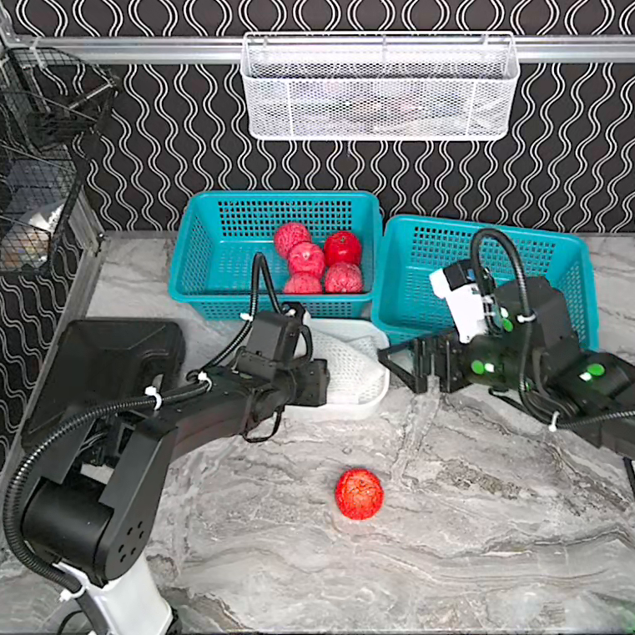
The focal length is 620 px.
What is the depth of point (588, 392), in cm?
58.5
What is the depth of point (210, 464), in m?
0.932
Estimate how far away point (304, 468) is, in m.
0.930
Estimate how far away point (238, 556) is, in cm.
85.2
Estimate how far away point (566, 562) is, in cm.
84.6
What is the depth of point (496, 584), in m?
0.833
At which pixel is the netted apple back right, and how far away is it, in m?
(289, 236), 1.137 m
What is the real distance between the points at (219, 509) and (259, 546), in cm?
8.3
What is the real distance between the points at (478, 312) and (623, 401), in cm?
19.1
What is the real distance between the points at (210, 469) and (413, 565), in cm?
32.5
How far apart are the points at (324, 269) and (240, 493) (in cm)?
40.8
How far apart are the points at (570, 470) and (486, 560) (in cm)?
19.2
